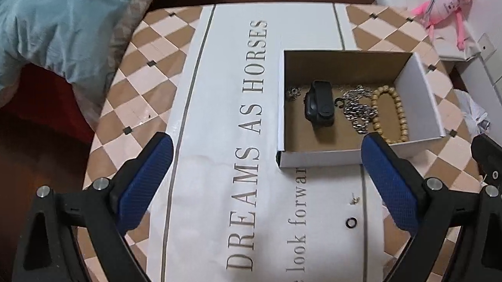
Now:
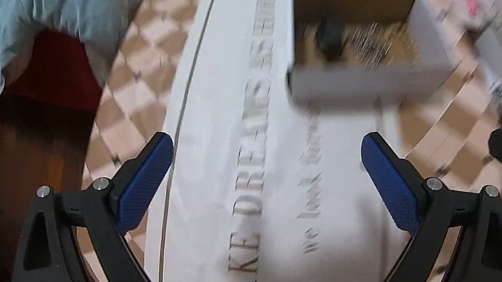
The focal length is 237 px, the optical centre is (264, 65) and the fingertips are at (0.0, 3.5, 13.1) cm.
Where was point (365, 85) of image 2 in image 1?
[352, 158]
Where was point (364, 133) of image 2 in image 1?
[349, 199]
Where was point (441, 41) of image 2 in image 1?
[432, 105]
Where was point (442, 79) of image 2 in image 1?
[429, 144]
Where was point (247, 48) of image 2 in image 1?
[237, 110]
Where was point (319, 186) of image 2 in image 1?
[306, 245]
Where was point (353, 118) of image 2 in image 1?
[339, 183]
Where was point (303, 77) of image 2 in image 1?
[293, 156]
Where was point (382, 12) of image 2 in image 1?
[373, 72]
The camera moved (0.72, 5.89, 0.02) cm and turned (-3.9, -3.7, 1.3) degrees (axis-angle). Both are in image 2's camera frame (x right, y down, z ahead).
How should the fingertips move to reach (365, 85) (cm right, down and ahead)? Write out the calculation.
Match in image 1: (352, 158)
Lens distortion: too large to triangulate
Depth by eye ≈ 21.9 cm
Right of the camera ≈ 10.0 cm
Down from the camera ≈ 1.9 cm
From the fingertips = (right, down, depth) - fingertips = (10.0, 1.9, 21.9) - (0.0, 3.5, 13.1) = (10.0, -1.6, 8.8) cm
Between the fingers? no
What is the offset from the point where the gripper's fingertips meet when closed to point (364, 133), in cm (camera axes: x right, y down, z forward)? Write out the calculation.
Match in image 1: (349, 199)
Lens distortion: too large to triangulate
Depth by eye ≈ 22.9 cm
Right of the camera ≈ 10.6 cm
Down from the camera ≈ 7.1 cm
From the fingertips = (right, down, depth) - fingertips = (10.6, 7.1, 22.9) - (0.0, 3.5, 13.1) = (10.6, 3.6, 9.8) cm
Between the fingers? no
